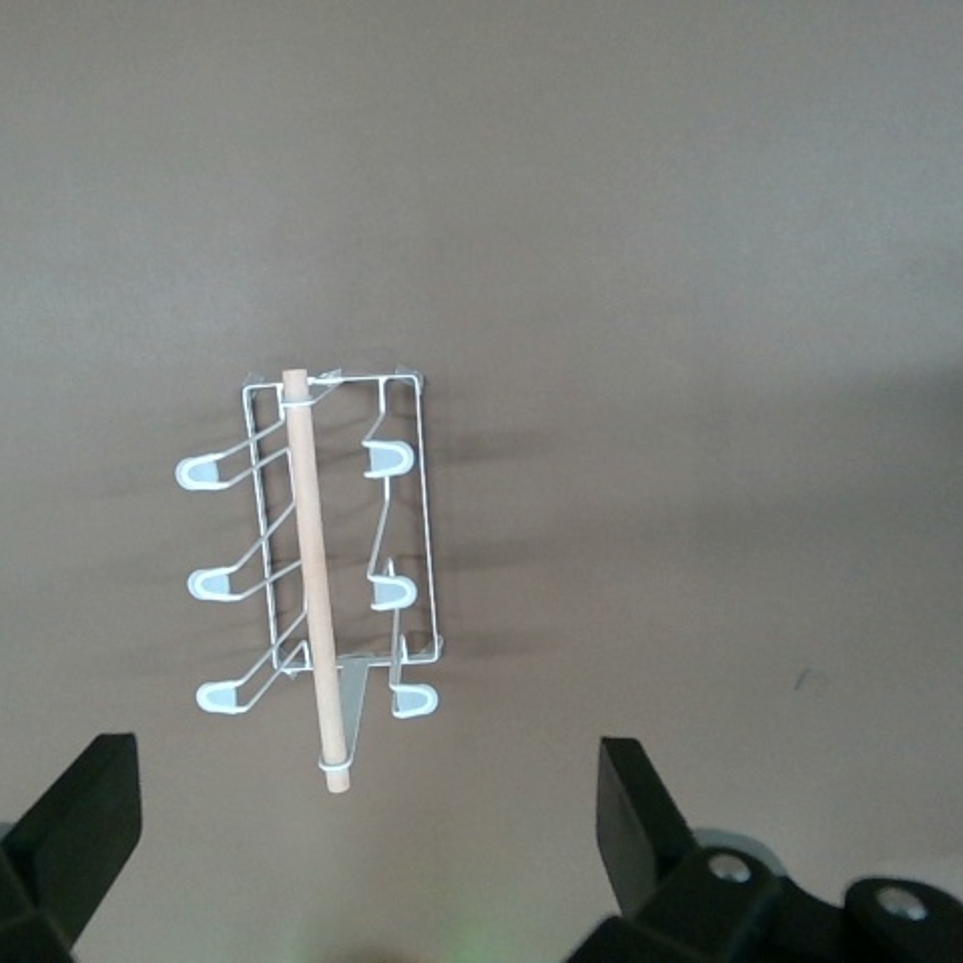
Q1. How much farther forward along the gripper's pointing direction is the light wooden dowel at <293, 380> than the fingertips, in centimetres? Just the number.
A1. 26.0

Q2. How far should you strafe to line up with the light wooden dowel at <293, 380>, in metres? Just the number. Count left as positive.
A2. 0.056

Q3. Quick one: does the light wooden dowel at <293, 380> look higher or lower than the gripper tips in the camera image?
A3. higher

